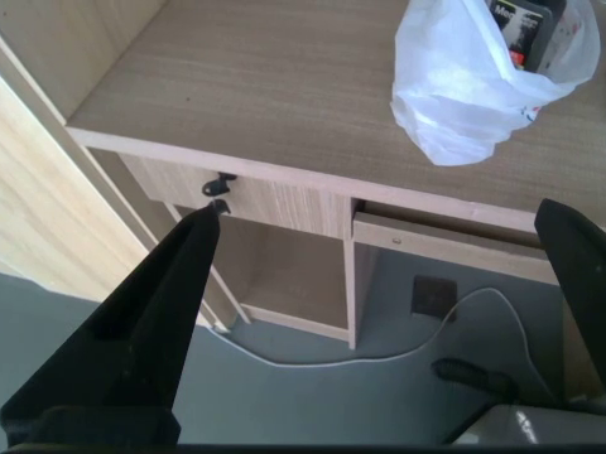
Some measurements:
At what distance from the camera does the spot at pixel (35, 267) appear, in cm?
around 91.6 centimetres
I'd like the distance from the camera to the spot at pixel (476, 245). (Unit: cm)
around 44.4 centimetres
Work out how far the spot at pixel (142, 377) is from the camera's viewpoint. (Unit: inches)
around 3.4 inches
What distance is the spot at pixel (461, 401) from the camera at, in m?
around 0.880 metres
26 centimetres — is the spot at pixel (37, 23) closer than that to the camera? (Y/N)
N
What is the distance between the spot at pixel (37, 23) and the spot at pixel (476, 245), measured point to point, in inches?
around 19.3 inches
